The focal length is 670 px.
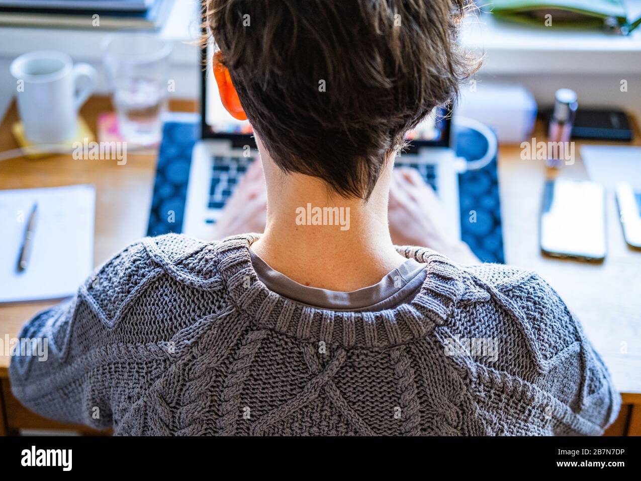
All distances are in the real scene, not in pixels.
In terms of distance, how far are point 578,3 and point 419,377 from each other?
1.03 m

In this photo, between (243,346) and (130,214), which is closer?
(243,346)

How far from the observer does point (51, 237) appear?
3.64ft

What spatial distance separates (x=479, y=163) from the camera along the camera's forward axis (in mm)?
1244

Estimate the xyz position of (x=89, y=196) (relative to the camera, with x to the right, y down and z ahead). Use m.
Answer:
(-0.41, -0.08, 1.20)

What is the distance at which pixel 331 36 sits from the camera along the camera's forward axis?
1.83ft

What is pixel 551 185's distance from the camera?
1226mm

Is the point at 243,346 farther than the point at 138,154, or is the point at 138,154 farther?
the point at 138,154

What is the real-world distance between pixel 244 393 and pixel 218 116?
2.27 ft

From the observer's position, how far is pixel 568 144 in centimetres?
132

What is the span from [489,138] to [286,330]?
786mm

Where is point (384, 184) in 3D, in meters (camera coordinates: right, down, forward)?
(0.07, -0.06, 0.70)

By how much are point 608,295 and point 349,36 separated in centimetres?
69

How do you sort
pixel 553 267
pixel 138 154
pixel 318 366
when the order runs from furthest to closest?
1. pixel 138 154
2. pixel 553 267
3. pixel 318 366

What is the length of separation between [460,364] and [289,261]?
201 millimetres

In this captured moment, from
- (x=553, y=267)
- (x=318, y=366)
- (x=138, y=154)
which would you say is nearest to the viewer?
(x=318, y=366)

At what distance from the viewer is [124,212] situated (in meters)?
1.18

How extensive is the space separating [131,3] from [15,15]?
0.78ft

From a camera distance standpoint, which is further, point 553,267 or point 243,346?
point 553,267

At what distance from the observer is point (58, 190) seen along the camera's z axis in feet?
3.94

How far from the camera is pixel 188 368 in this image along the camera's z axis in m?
0.68

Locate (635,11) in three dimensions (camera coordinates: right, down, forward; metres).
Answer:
(0.68, -0.50, 1.46)

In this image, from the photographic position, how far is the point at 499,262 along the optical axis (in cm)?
106
